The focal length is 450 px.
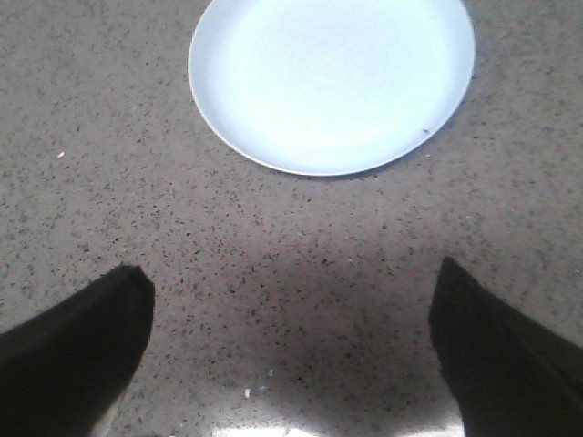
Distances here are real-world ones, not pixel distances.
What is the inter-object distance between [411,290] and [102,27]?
30.4 cm

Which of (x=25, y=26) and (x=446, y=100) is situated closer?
(x=446, y=100)

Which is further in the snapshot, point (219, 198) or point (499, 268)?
point (219, 198)

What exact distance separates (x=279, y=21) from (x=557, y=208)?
22.2 cm

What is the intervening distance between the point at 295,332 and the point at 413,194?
0.106m

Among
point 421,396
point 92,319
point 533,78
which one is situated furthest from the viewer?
point 533,78

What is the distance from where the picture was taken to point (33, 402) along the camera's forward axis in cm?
7.2

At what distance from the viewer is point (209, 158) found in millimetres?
297

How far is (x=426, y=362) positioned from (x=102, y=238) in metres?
0.205

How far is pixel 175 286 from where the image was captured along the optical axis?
0.872 ft

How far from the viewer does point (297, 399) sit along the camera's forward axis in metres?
0.233

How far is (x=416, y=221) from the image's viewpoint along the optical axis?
0.259 metres

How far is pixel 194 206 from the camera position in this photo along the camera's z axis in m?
0.284

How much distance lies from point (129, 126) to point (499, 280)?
10.04 inches

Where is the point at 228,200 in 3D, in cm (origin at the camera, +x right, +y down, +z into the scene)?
(-4.1, 0.2, 28.2)

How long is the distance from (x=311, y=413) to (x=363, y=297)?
0.065 meters

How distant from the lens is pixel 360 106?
0.963 ft

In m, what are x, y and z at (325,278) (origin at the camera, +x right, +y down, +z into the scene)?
(0.019, 0.046, 0.254)

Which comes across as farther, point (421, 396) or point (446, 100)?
point (446, 100)

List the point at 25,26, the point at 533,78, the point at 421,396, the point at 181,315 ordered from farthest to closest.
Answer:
the point at 25,26 → the point at 533,78 → the point at 181,315 → the point at 421,396

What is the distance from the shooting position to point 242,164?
0.292 metres

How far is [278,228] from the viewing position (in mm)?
270

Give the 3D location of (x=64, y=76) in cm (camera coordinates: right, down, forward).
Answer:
(-17.2, -9.2, 34.1)
